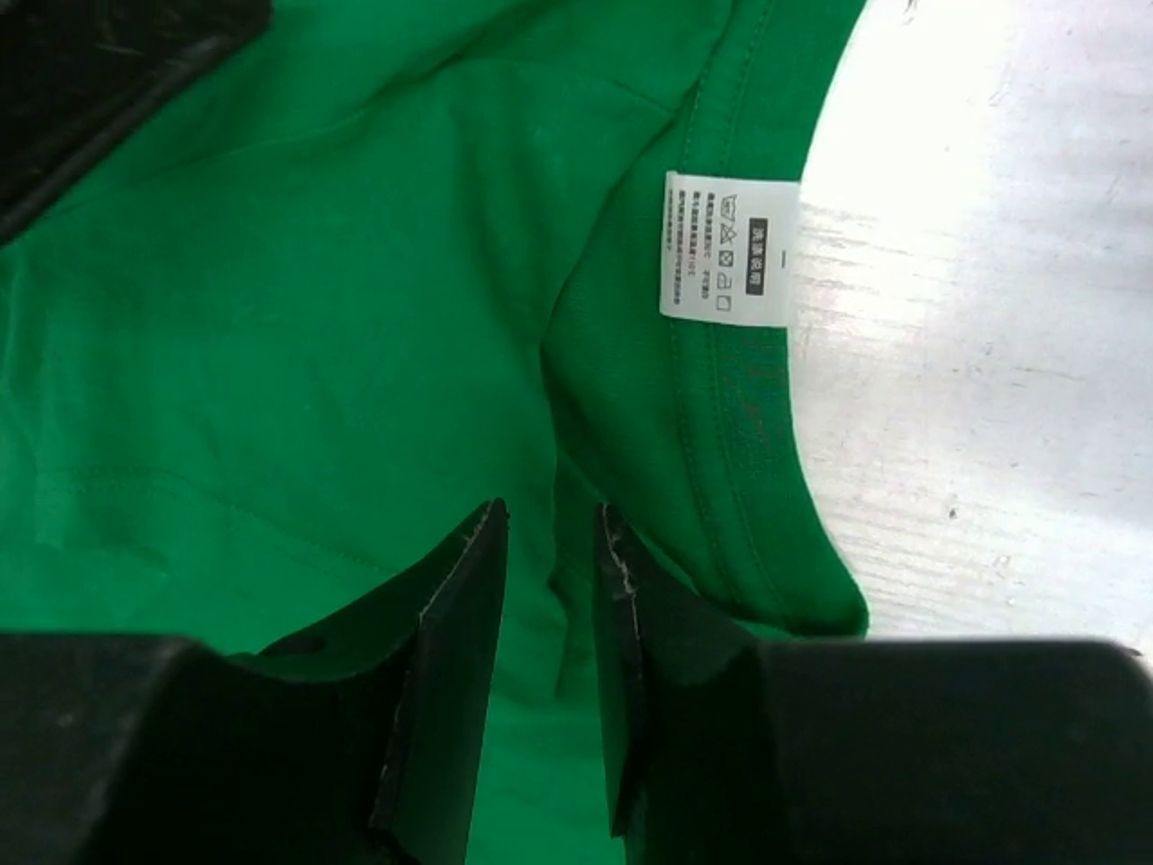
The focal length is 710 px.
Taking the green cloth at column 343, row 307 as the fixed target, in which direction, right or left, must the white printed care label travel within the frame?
left
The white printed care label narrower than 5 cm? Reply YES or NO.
YES
